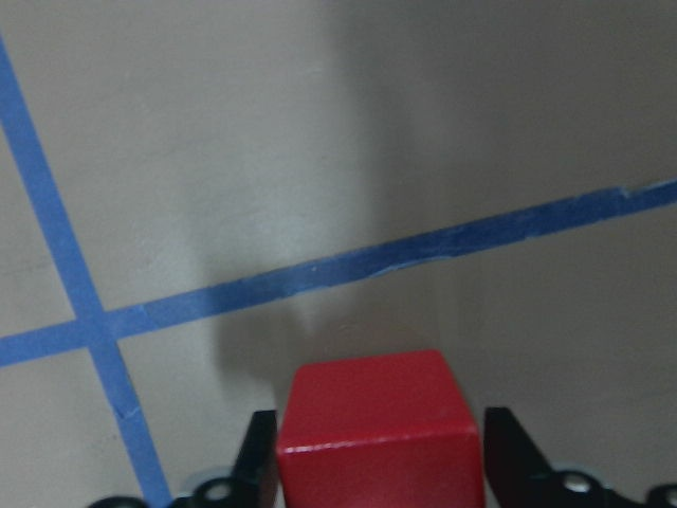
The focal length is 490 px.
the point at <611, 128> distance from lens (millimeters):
149
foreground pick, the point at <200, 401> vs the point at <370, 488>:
point at <370, 488>
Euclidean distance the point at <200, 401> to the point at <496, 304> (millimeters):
105
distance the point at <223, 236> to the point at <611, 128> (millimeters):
125
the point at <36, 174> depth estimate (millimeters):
153
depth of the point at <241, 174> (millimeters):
153
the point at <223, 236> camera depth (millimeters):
157
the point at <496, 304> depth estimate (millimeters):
160
